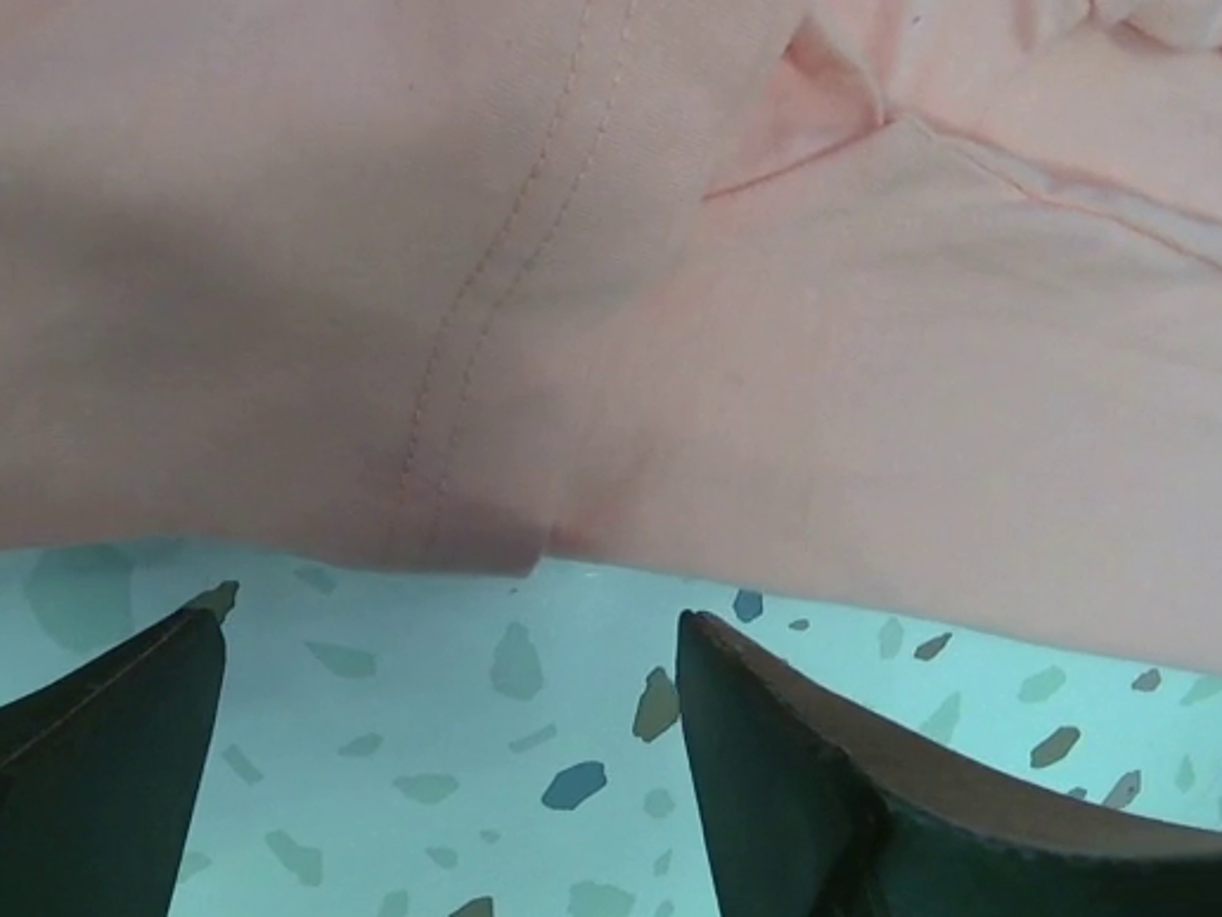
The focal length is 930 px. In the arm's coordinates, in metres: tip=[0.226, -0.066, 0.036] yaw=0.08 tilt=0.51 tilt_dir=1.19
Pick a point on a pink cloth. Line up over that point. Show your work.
Pink cloth: at (777, 242)
Spot straight below the gripper: (426, 580)
Error right in the picture: about 0.068 m
Error up in the picture: about 0.055 m
Picture right, in the arm's axes = (cos(yaw), sin(yaw)) = (cos(0.08), sin(0.08)) = (0.997, 0.080)
Picture up, in the arm's axes = (-sin(yaw), cos(yaw)) = (-0.080, 0.997)
Move = error right * picture right + error up * picture up = 0.068 * (0.997, 0.080) + 0.055 * (-0.080, 0.997) = (0.063, 0.060) m
New position = tip + move = (0.226, -0.066) + (0.063, 0.060) = (0.289, -0.006) m
Length of the move = sqrt(0.063^2 + 0.060^2) = 0.087 m
Lined up before moving (within 0.02 m)? 0.087 >= 0.02, so no
